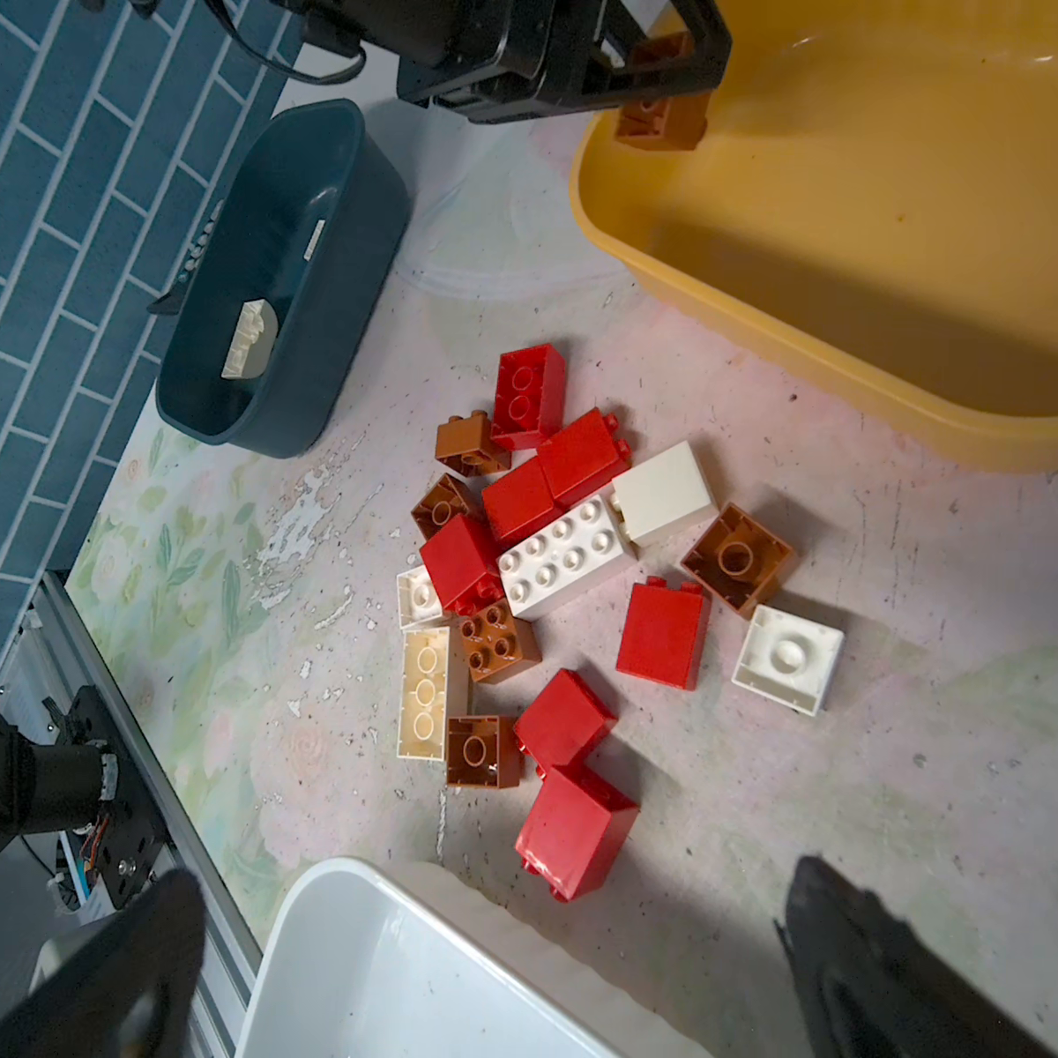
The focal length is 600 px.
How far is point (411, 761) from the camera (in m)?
0.340
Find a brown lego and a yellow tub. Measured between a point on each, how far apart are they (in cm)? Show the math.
Brown lego: pixel (737, 560), depth ~ 25.2 cm
Yellow tub: pixel (990, 207), depth ~ 23.8 cm
Gap across the image ~ 16.3 cm
Depth gap = 25.2 - 23.8 = 1.4 cm
Distance = sqrt(gap across the image**2 + depth gap**2) = sqrt(16.3**2 + 1.4**2) = 16.4 cm
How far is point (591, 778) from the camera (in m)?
0.267
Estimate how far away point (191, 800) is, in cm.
44.1
